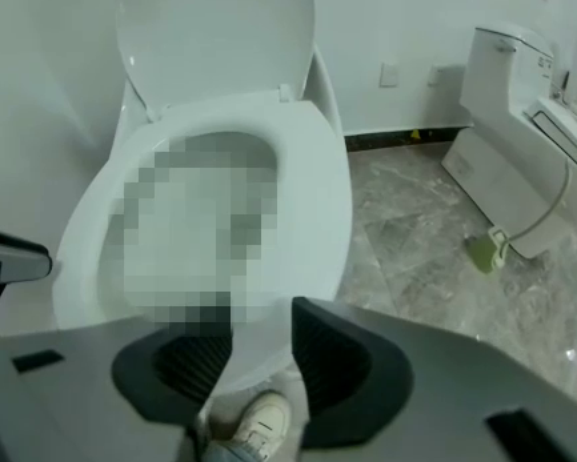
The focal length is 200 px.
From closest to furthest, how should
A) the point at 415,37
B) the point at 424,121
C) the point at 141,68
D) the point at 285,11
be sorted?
the point at 285,11, the point at 141,68, the point at 415,37, the point at 424,121

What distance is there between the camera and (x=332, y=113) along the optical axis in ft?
0.869

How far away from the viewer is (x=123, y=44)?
197mm

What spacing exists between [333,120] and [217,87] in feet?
0.725

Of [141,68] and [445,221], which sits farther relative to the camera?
[445,221]

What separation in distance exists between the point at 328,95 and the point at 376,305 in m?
0.527

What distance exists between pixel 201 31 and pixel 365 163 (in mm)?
798

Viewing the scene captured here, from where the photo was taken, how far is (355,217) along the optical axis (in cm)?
69.7

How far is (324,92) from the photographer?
27.2cm

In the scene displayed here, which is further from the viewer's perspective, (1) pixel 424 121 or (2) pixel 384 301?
(1) pixel 424 121

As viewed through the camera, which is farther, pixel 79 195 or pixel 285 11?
pixel 79 195

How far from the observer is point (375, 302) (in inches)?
21.49

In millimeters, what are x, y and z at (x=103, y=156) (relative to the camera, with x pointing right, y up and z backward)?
(-847, 318, -650)

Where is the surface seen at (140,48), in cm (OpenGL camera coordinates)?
(-26.5, 33.0, -21.4)

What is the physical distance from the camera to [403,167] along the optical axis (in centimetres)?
82.3

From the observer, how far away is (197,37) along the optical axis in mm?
227

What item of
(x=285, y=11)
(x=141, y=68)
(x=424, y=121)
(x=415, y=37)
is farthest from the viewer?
(x=424, y=121)

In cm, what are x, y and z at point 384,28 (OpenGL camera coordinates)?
(36.0, 66.2, -45.5)

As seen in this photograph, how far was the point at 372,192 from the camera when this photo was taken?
755 millimetres

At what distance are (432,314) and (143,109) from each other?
0.875 metres

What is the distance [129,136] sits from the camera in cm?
28.1

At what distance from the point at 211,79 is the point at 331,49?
0.492 m

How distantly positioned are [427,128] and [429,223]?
0.531m
